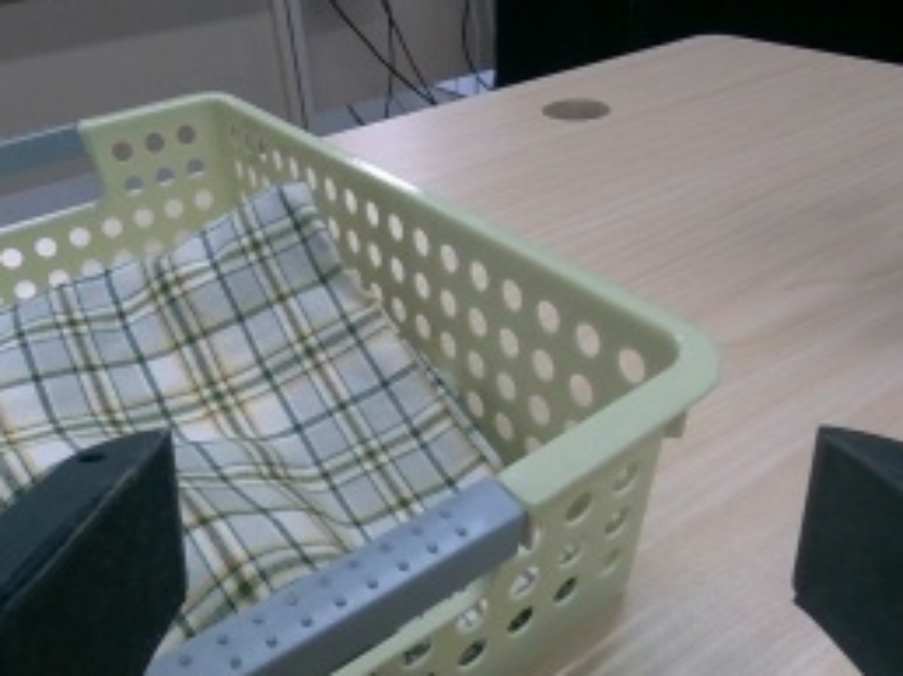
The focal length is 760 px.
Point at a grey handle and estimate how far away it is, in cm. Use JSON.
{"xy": [278, 646], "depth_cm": 11.4}
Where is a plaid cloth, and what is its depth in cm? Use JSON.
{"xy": [225, 345], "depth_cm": 25.0}
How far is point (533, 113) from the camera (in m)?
0.55
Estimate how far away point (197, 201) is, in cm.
36.7
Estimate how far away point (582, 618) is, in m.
0.21
